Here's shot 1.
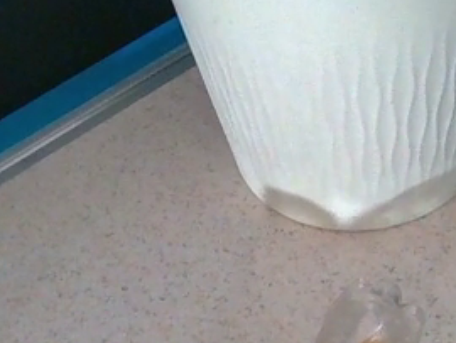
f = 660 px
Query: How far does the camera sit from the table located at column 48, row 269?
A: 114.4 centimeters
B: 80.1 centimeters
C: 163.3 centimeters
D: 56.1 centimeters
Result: D: 56.1 centimeters
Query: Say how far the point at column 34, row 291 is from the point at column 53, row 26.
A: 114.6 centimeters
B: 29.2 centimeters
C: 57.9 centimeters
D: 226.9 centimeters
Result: B: 29.2 centimeters
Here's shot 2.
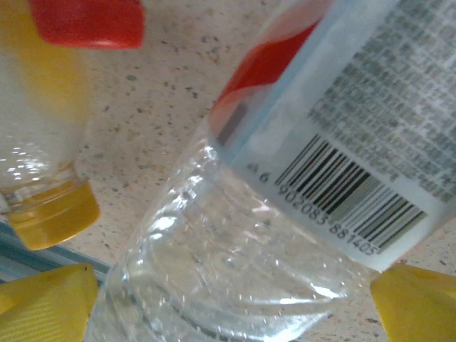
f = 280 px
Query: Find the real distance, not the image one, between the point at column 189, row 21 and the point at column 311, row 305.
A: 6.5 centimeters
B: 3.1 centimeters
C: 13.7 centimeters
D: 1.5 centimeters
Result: C: 13.7 centimeters
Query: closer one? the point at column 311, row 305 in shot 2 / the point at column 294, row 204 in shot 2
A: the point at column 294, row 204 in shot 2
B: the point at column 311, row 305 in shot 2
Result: A: the point at column 294, row 204 in shot 2
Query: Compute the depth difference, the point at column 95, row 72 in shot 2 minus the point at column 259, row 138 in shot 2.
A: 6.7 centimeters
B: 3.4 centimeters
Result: A: 6.7 centimeters
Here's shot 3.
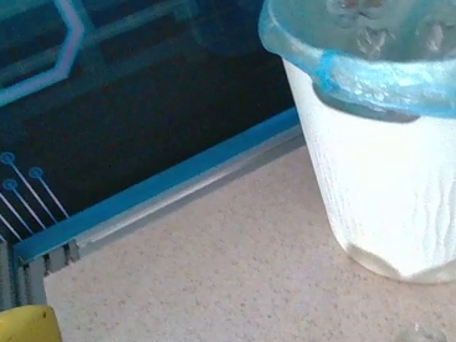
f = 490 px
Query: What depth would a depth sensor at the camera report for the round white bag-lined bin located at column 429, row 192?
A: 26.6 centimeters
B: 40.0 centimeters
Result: B: 40.0 centimeters
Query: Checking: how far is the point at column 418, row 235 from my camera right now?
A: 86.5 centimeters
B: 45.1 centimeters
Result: B: 45.1 centimeters
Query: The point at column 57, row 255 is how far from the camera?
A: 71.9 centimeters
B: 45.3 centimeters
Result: A: 71.9 centimeters
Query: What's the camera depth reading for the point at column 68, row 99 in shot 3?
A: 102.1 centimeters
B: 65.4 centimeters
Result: B: 65.4 centimeters
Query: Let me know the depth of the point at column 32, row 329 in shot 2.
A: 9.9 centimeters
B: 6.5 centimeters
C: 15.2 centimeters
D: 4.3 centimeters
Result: B: 6.5 centimeters
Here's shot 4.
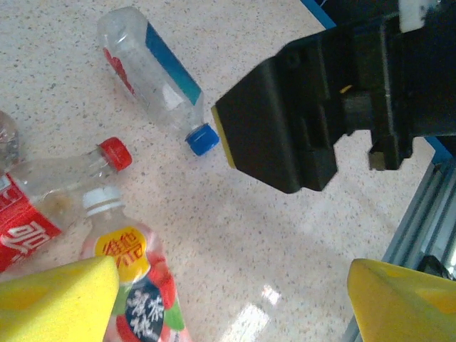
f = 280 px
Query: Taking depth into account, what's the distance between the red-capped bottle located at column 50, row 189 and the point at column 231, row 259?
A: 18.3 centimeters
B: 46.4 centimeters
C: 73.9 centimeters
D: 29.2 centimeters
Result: A: 18.3 centimeters
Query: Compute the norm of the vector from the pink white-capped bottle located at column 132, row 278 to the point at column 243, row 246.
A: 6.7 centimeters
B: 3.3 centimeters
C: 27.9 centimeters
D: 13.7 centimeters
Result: D: 13.7 centimeters
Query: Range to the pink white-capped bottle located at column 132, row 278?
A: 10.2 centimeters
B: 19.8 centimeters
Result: B: 19.8 centimeters
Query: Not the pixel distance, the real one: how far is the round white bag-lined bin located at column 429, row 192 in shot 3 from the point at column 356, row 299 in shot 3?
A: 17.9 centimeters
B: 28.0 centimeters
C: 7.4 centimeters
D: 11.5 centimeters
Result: A: 17.9 centimeters
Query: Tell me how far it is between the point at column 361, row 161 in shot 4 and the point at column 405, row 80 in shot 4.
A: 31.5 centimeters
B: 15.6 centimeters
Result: A: 31.5 centimeters
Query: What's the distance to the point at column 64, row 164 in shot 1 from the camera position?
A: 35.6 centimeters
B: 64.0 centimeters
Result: B: 64.0 centimeters
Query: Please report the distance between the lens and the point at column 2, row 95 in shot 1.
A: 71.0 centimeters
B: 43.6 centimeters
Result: A: 71.0 centimeters
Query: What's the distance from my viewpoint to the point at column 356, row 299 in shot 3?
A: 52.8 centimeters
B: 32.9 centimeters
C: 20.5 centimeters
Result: A: 52.8 centimeters
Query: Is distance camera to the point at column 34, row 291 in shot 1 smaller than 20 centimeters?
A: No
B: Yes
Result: A: No
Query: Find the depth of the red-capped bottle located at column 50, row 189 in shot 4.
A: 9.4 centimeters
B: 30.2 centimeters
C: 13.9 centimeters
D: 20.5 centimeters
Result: D: 20.5 centimeters
